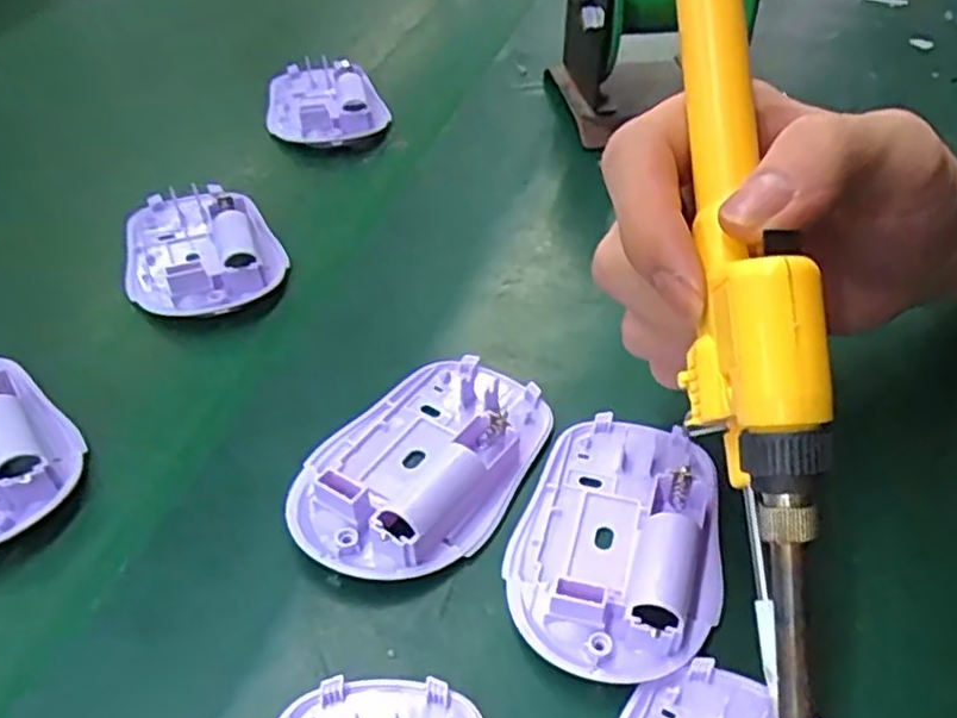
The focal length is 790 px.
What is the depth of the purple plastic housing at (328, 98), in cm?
43.4
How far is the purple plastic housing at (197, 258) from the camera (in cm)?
33.1
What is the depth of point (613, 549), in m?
0.231
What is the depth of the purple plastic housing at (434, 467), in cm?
25.3
